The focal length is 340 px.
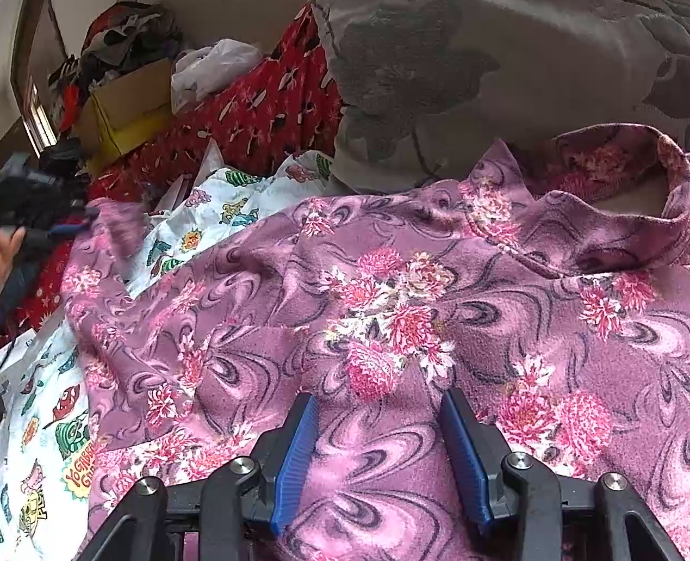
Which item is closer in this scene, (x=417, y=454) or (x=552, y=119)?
(x=417, y=454)

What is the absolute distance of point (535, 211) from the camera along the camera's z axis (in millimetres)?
147

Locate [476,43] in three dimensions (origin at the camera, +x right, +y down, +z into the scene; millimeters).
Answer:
(82, -162, 170)

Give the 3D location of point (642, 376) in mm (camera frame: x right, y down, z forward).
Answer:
(105, 32, 80)

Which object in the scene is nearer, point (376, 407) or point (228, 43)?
point (376, 407)

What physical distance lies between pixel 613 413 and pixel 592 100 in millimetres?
180

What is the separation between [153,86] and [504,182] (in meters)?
0.829

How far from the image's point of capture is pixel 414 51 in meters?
0.201

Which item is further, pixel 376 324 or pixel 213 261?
pixel 213 261

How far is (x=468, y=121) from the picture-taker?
0.660 ft

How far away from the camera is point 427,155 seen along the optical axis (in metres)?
0.232

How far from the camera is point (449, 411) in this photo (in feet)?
0.321

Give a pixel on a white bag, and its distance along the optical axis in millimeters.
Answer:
(212,67), 483 millimeters

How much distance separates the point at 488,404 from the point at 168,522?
107 millimetres

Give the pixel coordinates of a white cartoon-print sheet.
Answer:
(44, 442)

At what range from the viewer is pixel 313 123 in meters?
0.428

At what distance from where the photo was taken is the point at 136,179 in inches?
25.67

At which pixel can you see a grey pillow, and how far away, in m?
[506,50], 0.161 m

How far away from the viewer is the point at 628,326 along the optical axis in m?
0.096

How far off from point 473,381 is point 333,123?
15.59 inches
